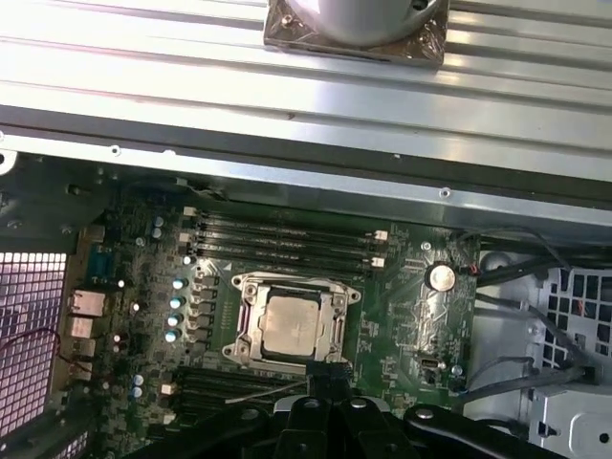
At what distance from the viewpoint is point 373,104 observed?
1.114 ft

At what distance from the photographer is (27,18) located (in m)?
0.331

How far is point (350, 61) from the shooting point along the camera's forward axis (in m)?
0.342

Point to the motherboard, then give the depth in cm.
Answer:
[402,316], 30.4 cm

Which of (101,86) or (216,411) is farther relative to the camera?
(101,86)

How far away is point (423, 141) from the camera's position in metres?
0.337

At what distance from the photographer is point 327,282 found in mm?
304

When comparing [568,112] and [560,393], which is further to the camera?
[568,112]

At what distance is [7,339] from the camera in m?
0.222

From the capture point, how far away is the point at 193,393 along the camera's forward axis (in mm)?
296

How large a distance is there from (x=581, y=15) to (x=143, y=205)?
42.3 cm

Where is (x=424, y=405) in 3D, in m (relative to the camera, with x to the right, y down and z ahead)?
(0.036, 0.052, 0.114)

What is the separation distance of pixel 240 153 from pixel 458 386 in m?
0.248

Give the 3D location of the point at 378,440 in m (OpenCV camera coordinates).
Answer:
(0.018, 0.050, 0.091)

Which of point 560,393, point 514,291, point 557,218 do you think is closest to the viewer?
point 557,218

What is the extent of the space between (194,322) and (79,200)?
0.419 ft

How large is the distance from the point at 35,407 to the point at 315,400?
242 millimetres

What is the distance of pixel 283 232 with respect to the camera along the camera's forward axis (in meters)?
0.306
